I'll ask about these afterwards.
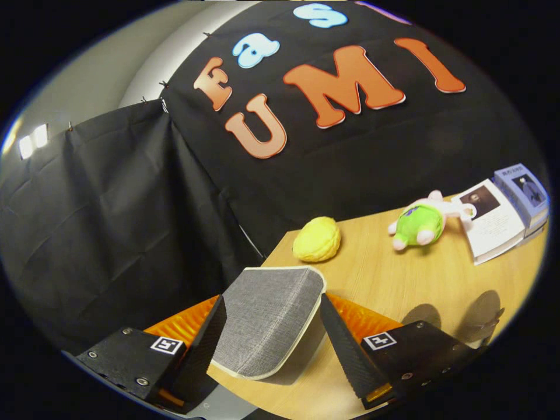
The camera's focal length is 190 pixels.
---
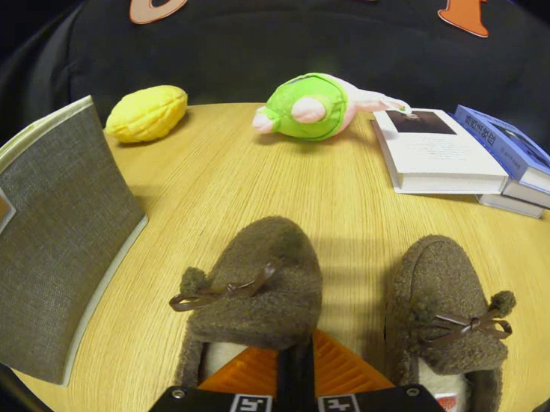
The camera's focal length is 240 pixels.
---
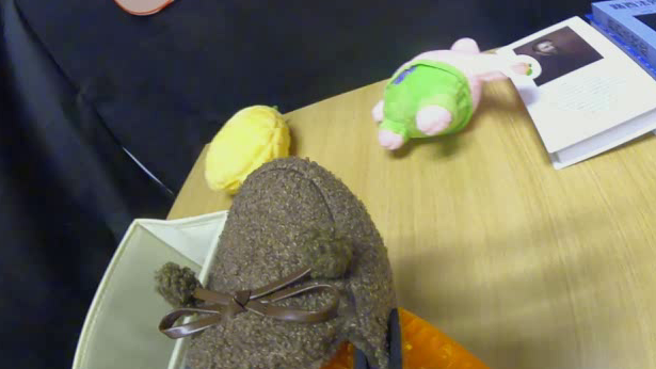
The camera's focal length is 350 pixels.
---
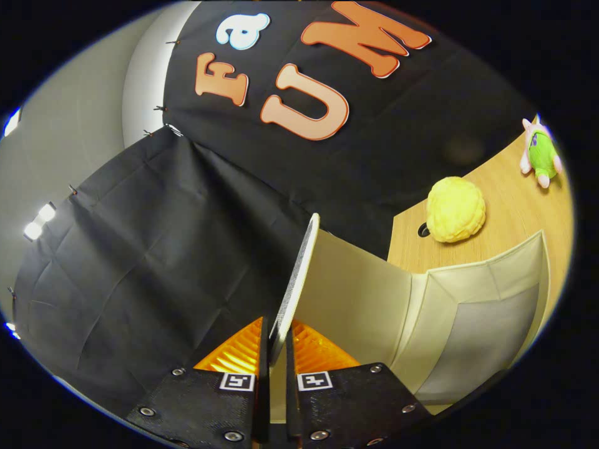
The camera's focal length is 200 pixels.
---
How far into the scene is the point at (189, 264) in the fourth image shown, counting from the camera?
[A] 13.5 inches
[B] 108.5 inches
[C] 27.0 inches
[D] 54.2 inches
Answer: C
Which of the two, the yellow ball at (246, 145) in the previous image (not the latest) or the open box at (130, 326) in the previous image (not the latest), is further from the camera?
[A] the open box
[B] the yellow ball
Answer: B
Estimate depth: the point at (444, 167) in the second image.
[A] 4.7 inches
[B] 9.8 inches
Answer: B
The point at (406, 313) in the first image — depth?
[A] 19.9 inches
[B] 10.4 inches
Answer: B
